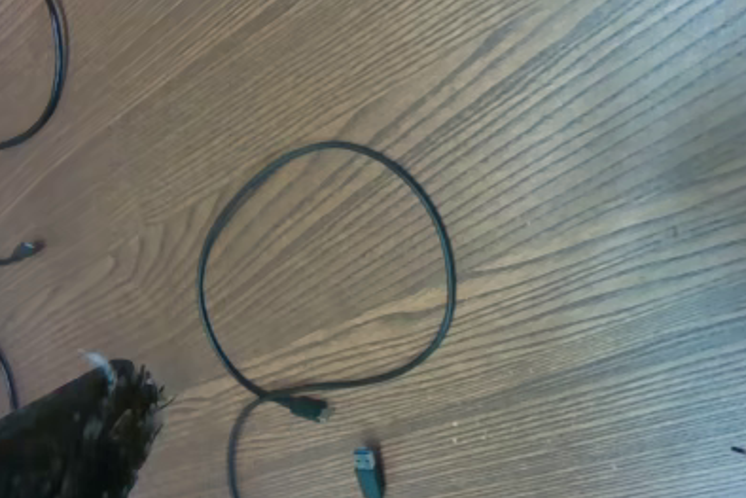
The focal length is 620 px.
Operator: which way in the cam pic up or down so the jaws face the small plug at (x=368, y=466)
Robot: Should be down.
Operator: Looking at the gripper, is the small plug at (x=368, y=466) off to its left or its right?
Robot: The answer is left.
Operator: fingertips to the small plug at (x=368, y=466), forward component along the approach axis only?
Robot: About 21.2 cm.
